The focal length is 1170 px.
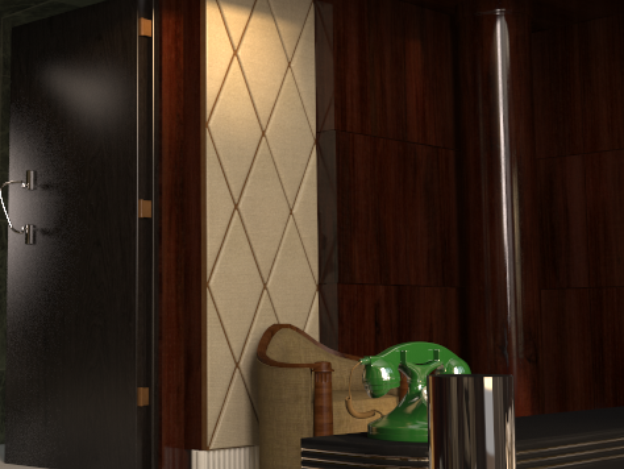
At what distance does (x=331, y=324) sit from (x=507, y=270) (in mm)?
805

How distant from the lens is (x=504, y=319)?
489cm

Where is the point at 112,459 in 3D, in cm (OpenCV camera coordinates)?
(-73, 82, 423)

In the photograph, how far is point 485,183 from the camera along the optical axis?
4948 millimetres

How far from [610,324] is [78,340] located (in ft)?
7.82

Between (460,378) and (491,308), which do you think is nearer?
(460,378)

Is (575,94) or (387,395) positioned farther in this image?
(575,94)

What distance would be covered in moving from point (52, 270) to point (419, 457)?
3.19m

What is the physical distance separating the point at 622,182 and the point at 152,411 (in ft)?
7.88

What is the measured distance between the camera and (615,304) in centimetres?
530

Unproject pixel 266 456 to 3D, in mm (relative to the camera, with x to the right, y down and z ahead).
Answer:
(-159, 764, 4059)

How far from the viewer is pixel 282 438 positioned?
3979mm

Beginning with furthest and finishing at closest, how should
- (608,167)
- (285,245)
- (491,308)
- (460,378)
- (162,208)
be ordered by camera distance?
(608,167)
(491,308)
(285,245)
(162,208)
(460,378)

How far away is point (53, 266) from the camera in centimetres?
450

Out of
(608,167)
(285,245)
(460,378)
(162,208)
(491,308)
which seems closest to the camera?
(460,378)

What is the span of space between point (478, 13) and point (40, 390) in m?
2.40

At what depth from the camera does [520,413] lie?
191 inches

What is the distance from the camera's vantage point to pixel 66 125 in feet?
14.8

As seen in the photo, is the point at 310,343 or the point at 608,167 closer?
the point at 310,343

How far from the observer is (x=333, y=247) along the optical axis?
463 cm

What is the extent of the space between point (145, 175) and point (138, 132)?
162mm

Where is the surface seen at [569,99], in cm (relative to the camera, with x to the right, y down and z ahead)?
(118, -63, 550)

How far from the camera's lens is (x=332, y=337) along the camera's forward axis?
461 centimetres
